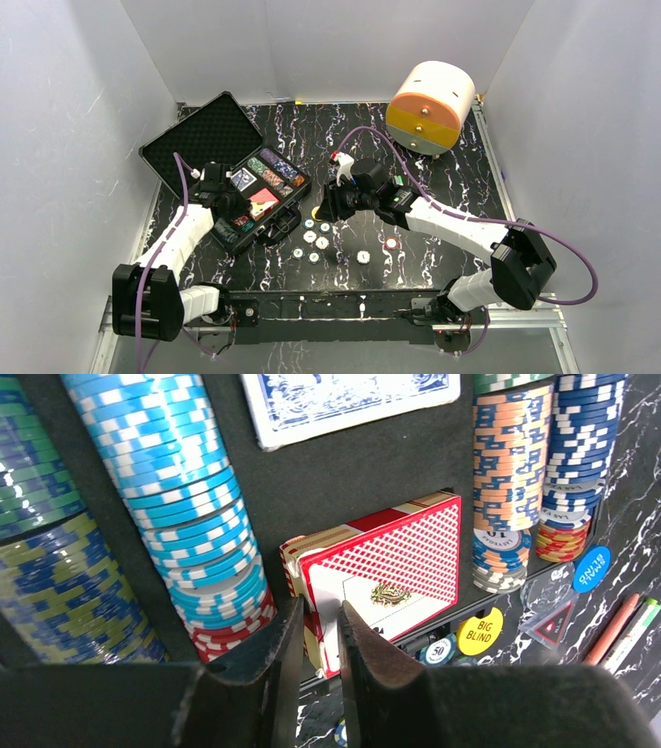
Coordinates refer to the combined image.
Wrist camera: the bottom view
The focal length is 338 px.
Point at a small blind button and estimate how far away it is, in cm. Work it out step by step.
Position in the image: (592, 568)
Edge pixels: (572, 587), (609, 550)
Size in the image = √((609 − 572)² + (587 − 550)²) = 52 px
Physical size ≈ 5.2 cm
Distance from the camera = focal length × physical size / size in the image = 338 × 5.2 / 52 = 33.8 cm
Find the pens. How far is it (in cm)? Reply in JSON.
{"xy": [617, 626], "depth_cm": 39.1}
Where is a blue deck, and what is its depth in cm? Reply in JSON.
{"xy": [342, 398], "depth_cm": 12.7}
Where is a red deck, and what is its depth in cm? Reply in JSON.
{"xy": [390, 568], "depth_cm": 15.7}
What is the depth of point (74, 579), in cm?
11.0
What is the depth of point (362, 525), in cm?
15.0
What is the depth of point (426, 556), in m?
0.165
